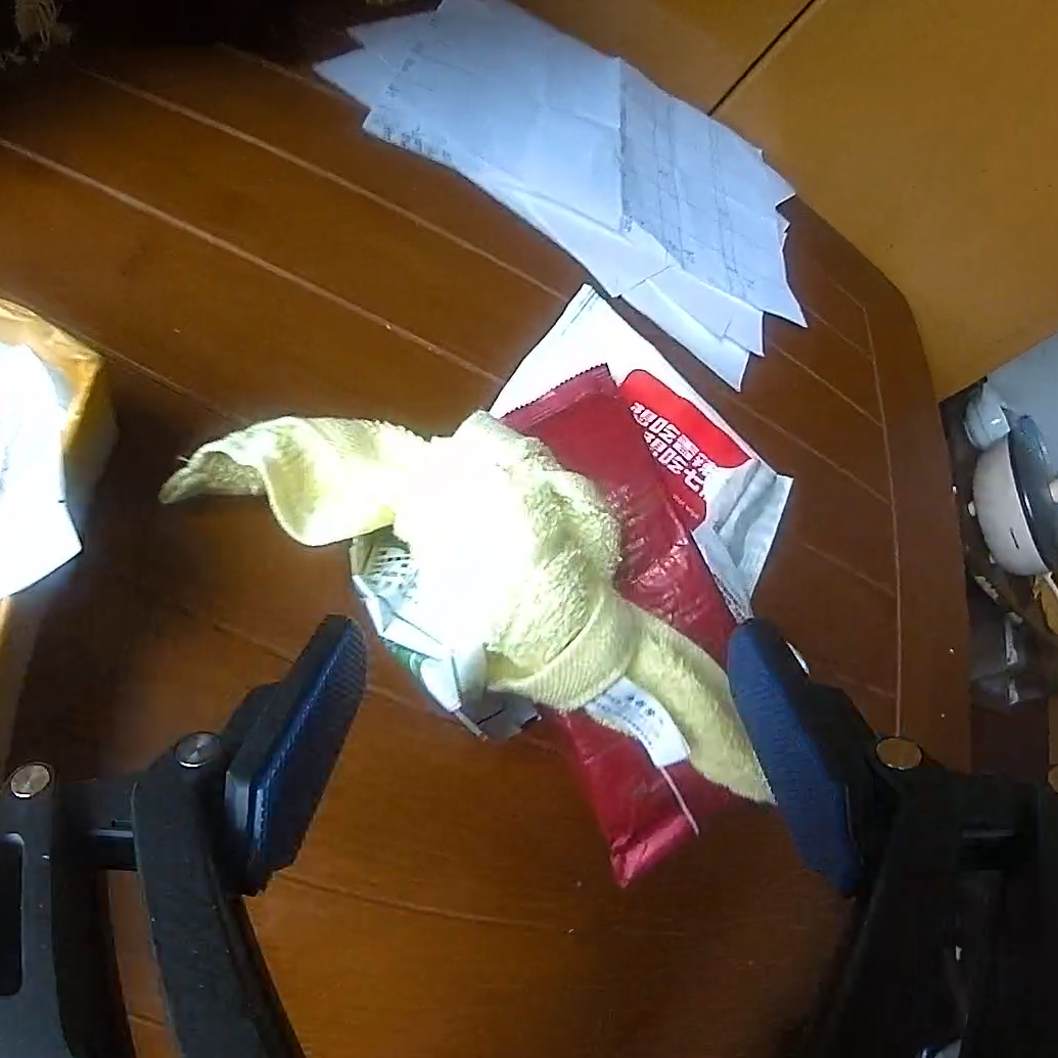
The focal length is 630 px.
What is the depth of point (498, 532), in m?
0.153
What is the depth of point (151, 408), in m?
0.177
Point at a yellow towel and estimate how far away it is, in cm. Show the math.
Location: (508, 534)
Endpoints: (470, 636), (565, 470)
Span in the image = √((565 − 470)² + (636 − 470)²) = 191 px
True span ≈ 5.0 cm
Distance = focal length × true span / span in the image = 630 × 5.0 / 191 = 16.5 cm
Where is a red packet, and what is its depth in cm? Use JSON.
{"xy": [645, 806], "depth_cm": 17.9}
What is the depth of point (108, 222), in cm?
19.1
